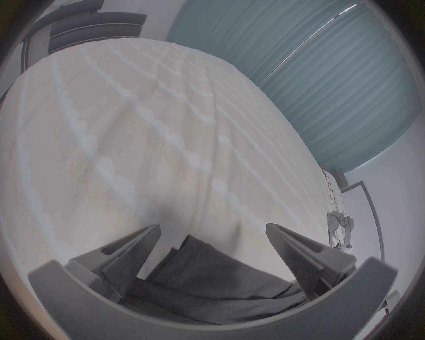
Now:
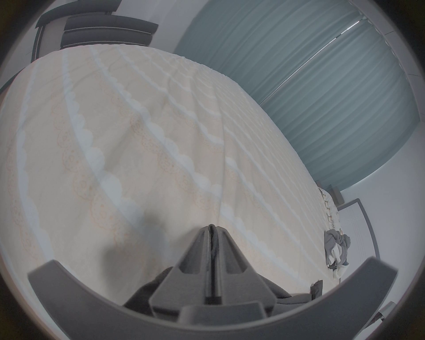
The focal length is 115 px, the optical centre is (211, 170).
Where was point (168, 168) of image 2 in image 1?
[158, 146]
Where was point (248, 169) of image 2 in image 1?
[243, 147]
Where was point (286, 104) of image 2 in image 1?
[286, 84]
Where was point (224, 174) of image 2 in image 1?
[217, 151]
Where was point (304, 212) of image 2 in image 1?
[306, 192]
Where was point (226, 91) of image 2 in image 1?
[220, 74]
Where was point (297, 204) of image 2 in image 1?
[298, 184]
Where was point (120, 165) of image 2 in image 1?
[112, 147]
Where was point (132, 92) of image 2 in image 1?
[121, 82]
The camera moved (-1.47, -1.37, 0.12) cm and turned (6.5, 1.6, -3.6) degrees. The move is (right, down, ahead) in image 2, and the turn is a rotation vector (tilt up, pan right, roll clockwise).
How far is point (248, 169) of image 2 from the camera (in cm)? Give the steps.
Same point in image 1: (243, 147)
Lens distortion: small
With the camera's turn undone = (243, 147) rotated by (-6.5, -1.6, 3.6) degrees = (240, 162)
Parallax in x = 240 - 248 = -8 px, too small to triangulate
Depth: about 21.4 cm
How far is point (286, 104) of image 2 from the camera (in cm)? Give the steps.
Same point in image 1: (286, 84)
Lens distortion: too large to triangulate
Depth: about 107.2 cm
